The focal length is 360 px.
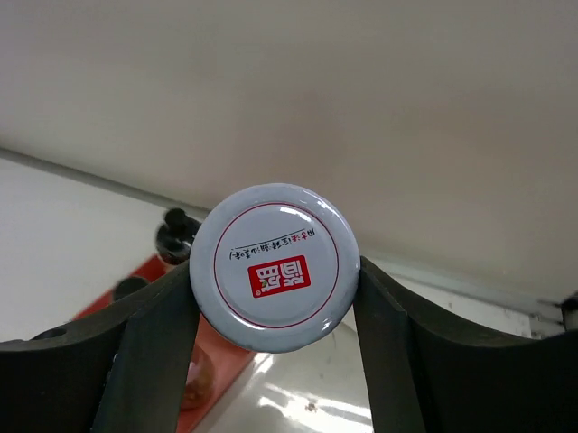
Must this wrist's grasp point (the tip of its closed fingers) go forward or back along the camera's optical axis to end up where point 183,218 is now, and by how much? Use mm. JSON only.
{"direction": "forward", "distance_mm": 240}

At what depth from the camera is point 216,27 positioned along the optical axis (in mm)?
351

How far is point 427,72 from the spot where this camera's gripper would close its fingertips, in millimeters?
269

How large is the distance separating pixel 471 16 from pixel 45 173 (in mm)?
652

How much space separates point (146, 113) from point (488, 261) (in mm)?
506

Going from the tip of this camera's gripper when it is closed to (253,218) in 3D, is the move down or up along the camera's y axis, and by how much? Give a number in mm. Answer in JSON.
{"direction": "up", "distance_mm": 19}

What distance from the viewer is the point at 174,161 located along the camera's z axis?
1.715ft

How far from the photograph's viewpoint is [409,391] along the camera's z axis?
77 millimetres

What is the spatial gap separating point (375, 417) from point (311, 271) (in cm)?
5.0

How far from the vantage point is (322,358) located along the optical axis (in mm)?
447

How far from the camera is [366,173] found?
0.437 metres

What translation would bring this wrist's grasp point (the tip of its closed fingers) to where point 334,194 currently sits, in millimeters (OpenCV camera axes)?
(64, -52, 331)

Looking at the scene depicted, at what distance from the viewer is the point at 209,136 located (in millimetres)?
466

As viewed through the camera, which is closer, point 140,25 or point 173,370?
point 173,370

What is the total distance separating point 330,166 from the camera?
1.457 ft

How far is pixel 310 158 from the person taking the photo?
445 millimetres

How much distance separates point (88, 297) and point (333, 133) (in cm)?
38.3

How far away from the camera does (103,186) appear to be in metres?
0.597

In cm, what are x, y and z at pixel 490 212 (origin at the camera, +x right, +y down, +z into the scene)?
(24.1, -0.8, 42.7)

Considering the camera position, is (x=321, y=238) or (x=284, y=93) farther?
(x=284, y=93)

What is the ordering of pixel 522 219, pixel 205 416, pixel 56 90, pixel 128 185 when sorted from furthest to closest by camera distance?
pixel 128 185 → pixel 56 90 → pixel 522 219 → pixel 205 416

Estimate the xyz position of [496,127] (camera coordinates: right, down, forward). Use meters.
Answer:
(0.201, -0.090, 0.346)

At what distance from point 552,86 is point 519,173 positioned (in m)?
0.100

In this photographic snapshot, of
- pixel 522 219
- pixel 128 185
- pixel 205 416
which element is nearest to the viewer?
pixel 205 416

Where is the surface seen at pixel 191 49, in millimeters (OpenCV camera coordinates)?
(-106, -181, 377)

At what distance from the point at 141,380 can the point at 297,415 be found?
371mm

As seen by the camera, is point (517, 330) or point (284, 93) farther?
point (517, 330)
